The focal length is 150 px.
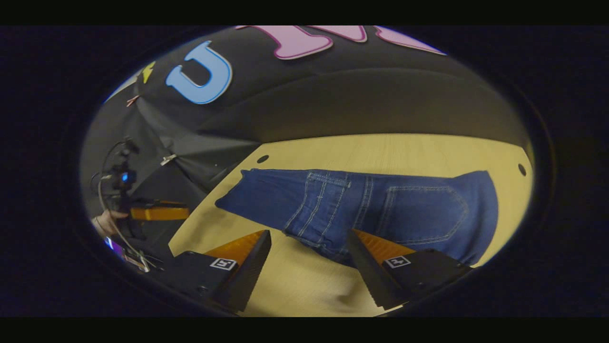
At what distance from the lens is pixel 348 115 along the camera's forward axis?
0.316m

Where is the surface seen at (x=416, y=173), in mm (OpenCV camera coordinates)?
(222, -22, 218)

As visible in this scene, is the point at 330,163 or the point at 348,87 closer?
the point at 348,87

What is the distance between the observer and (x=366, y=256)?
0.088 meters

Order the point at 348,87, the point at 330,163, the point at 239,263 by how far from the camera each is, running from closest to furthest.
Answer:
the point at 239,263, the point at 348,87, the point at 330,163

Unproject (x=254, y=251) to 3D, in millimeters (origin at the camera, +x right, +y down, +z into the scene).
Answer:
(-41, 63, 98)

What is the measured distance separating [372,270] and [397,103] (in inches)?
13.52

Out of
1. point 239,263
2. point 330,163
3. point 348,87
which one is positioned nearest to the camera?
point 239,263

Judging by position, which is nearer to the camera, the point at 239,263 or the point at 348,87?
the point at 239,263

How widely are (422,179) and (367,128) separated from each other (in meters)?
0.222

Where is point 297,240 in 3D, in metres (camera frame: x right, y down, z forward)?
(-0.013, 0.111, 0.227)

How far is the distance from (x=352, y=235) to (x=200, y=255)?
142 mm

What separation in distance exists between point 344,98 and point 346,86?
4.0 cm

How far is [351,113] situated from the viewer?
30.4 cm

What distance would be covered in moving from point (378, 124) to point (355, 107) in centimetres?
7.8

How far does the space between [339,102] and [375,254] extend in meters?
0.343

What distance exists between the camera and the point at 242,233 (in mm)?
279

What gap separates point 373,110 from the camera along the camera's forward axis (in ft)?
0.880

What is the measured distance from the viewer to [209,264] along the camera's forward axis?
59 millimetres

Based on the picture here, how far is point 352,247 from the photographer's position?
0.122m

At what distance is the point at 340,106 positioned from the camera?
29.6 centimetres

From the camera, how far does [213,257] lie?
0.070 metres
